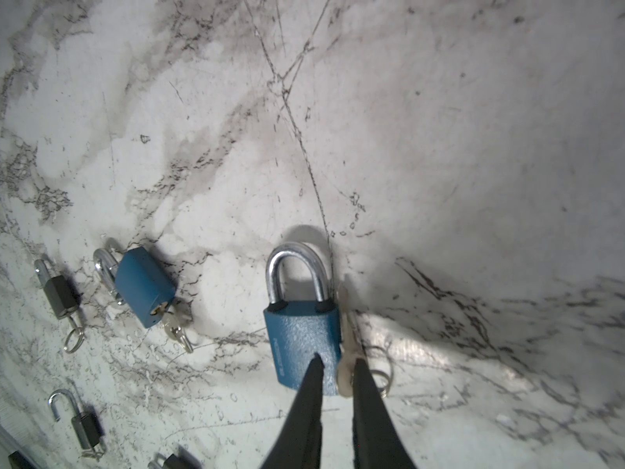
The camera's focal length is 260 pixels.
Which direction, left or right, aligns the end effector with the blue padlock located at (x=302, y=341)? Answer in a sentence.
With the gripper as reference, the blue padlock located at (x=302, y=341) sits to the left.
